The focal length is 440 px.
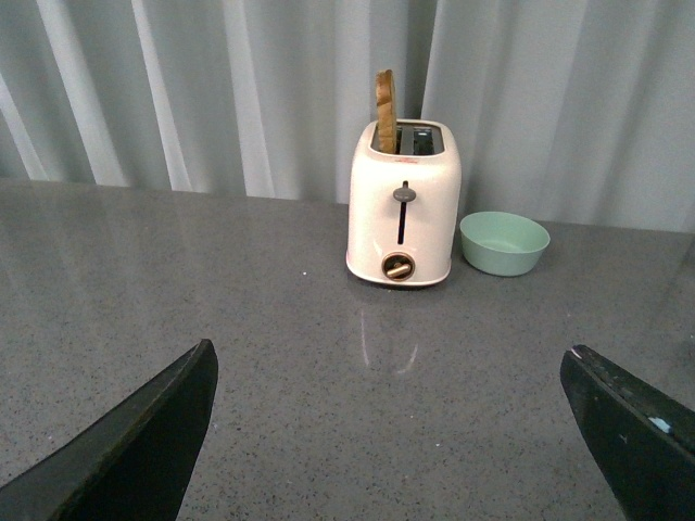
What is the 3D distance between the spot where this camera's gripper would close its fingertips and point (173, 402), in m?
0.047

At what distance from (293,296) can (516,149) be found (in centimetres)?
42.6

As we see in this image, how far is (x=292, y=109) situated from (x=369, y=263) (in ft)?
1.103

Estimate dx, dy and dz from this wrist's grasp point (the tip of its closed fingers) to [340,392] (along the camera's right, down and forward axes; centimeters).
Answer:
(-1.5, 9.7, 30.4)

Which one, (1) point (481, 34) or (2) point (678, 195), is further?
(2) point (678, 195)

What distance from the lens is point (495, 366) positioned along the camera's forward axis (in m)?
0.436

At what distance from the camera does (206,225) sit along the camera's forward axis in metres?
0.709

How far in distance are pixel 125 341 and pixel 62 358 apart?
6.0 centimetres

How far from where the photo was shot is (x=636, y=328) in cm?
49.2

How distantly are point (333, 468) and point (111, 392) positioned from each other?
0.225m

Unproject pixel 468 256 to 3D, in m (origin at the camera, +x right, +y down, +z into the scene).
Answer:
(0.167, -0.013, 0.596)

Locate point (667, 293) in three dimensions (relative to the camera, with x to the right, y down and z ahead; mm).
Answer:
(413, 35, 553)

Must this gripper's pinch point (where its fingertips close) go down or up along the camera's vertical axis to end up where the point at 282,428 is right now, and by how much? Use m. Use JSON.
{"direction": "down", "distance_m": 0.118}

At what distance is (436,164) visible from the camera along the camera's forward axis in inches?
18.48

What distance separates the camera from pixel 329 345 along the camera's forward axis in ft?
1.511

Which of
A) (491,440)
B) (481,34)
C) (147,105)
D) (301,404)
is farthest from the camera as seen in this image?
(147,105)

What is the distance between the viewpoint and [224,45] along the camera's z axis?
0.668m

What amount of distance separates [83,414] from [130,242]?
338mm

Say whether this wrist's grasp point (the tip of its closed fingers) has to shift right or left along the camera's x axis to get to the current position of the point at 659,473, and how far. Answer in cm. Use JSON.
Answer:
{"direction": "right", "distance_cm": 4.4}

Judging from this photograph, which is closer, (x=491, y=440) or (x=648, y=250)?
(x=491, y=440)

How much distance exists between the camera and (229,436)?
0.363m

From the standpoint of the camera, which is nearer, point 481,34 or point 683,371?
point 683,371

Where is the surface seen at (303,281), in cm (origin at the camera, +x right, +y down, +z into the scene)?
(-5.7, 2.0, 56.6)

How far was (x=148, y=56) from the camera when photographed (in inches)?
26.42

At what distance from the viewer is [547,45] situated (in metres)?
0.591

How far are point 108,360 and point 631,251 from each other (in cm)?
71.7

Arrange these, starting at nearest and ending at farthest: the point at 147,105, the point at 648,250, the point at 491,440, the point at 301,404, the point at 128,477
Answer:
the point at 128,477
the point at 491,440
the point at 301,404
the point at 648,250
the point at 147,105
